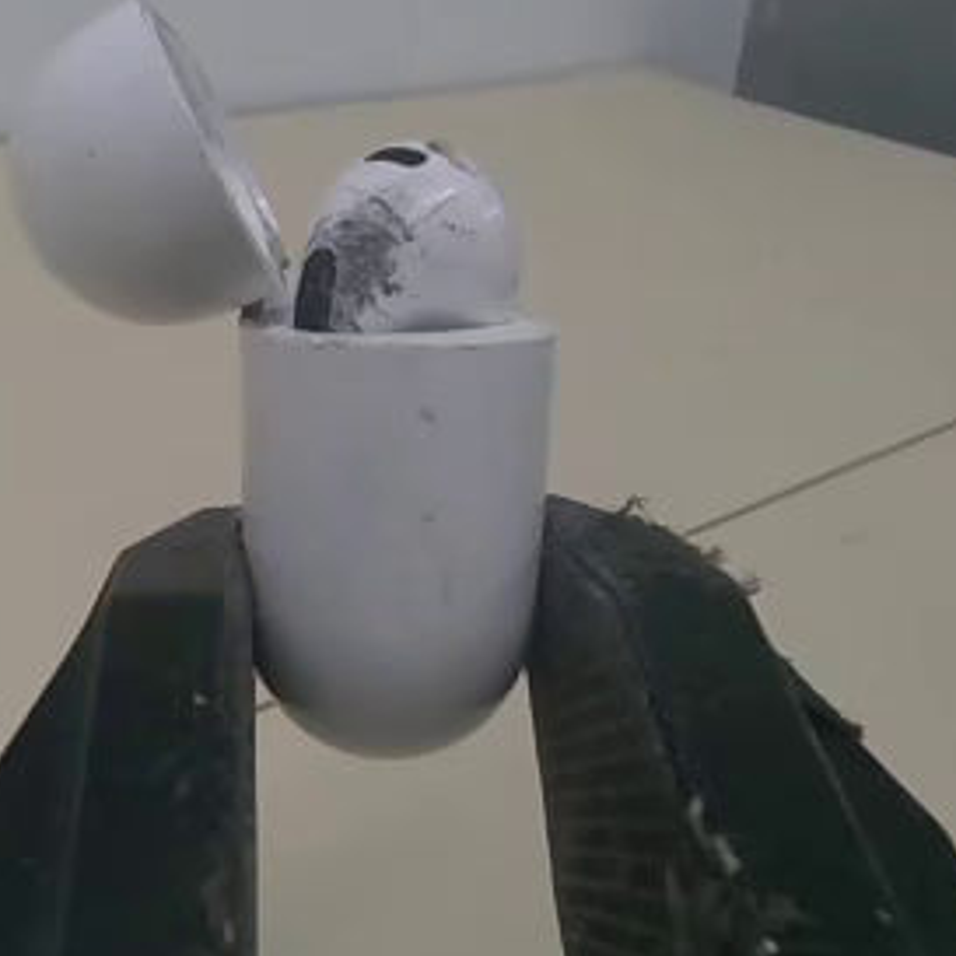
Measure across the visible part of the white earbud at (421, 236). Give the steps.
Real span ≈ 1.3 cm
Edge pixels: (313, 236), (516, 236)
Span in pixels = 516 - 313 = 203 px
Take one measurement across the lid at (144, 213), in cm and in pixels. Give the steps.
Real span ≈ 1.8 cm
Edge pixels: (61, 48), (196, 317)
Span in pixels = sqrt((196 - 61)^2 + (317 - 48)^2) = 301 px
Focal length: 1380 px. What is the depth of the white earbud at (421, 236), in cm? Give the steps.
Distance = focal length * real span / span in pixels = 1380 * 1.3 / 203 = 8.8 cm
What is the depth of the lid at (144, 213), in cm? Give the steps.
Distance = focal length * real span / span in pixels = 1380 * 1.8 / 301 = 8.3 cm
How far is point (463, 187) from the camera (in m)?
0.084
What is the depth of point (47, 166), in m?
0.084
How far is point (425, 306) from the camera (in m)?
0.082
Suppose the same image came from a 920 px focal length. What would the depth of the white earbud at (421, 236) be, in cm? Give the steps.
Distance = focal length * real span / span in pixels = 920 * 1.3 / 203 = 5.9 cm
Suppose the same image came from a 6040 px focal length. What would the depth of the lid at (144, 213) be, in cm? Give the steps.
Distance = focal length * real span / span in pixels = 6040 * 1.8 / 301 = 36.1 cm
